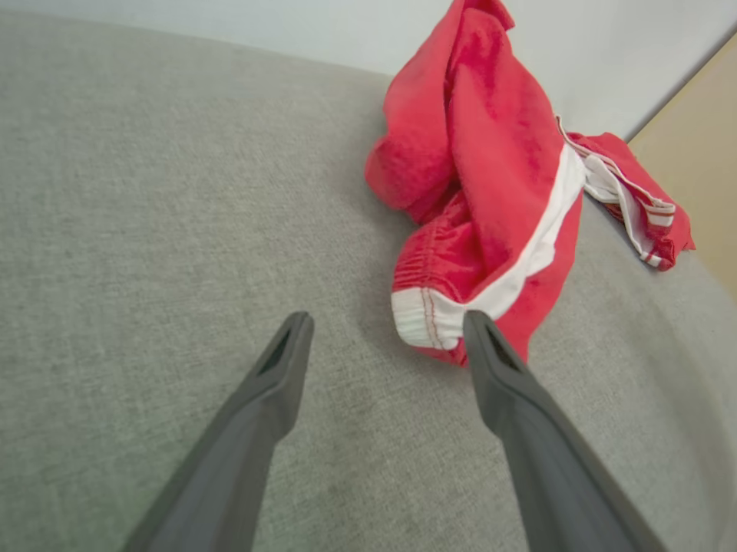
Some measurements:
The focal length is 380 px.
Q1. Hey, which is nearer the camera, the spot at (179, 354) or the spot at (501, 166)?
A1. The spot at (179, 354)

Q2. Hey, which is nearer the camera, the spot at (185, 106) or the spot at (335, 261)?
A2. The spot at (335, 261)

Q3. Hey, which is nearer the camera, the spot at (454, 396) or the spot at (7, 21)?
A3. The spot at (454, 396)

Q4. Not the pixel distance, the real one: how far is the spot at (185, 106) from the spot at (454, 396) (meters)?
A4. About 0.189 m

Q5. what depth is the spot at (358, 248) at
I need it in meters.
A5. About 0.173 m

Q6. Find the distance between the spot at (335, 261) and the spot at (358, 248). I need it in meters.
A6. About 0.016 m

